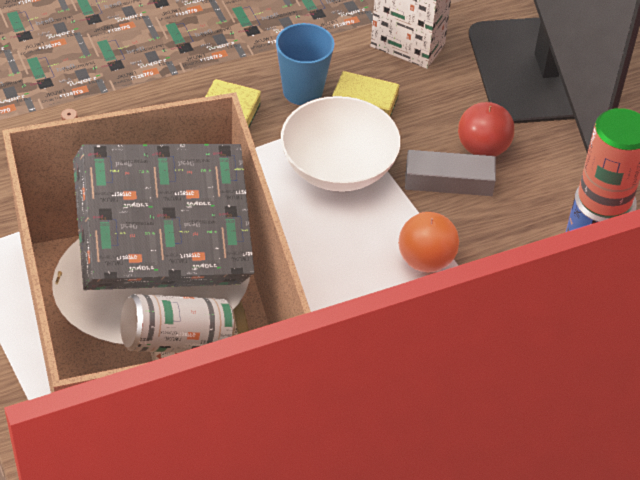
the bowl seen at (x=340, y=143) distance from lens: 2.23 m
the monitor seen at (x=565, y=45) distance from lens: 2.16 m
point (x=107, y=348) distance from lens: 1.98 m
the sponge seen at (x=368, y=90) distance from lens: 2.27 m
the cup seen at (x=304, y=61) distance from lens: 2.30 m
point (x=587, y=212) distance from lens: 1.83 m
